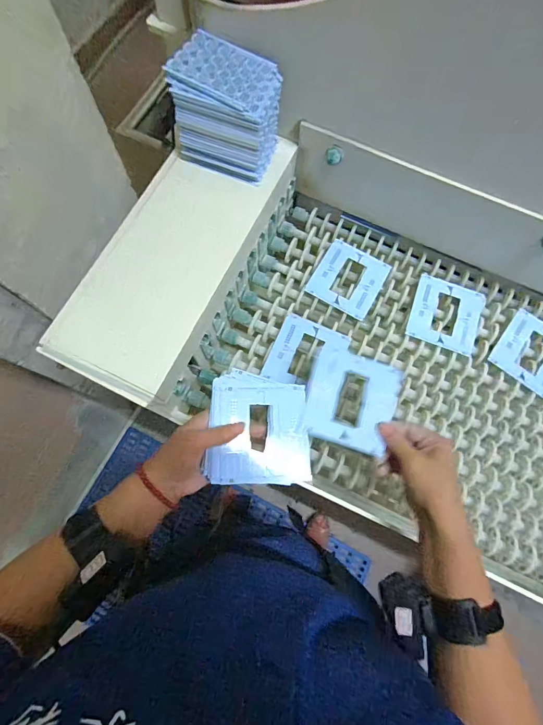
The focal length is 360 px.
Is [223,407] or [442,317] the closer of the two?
[223,407]

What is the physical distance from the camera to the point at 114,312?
43.5 centimetres

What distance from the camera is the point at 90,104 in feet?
2.031

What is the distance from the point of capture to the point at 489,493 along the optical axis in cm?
48.6

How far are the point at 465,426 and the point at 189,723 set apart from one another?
469 millimetres

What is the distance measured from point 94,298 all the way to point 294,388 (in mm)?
266

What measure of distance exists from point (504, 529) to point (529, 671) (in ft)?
4.281

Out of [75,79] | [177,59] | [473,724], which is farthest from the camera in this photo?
[75,79]

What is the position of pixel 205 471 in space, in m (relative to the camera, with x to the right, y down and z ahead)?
(-0.074, 0.120, 0.397)

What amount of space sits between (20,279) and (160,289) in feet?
1.231

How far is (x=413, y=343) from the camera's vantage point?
0.542m

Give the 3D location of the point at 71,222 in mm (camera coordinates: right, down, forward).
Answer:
(-386, -268, 690)

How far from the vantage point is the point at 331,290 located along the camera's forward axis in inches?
21.85

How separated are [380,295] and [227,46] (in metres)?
0.368

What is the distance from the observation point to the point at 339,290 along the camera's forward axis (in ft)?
1.856

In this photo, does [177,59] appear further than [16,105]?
No

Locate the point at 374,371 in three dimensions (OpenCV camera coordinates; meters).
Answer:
(0.128, 0.011, 0.445)

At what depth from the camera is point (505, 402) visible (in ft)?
1.731

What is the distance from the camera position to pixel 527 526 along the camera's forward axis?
477 mm

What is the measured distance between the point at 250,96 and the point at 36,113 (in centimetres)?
38.2

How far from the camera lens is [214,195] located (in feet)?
1.584

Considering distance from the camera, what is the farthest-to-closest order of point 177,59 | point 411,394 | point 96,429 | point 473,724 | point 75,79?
1. point 96,429
2. point 75,79
3. point 411,394
4. point 177,59
5. point 473,724

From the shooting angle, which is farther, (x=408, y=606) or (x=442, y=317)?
(x=442, y=317)
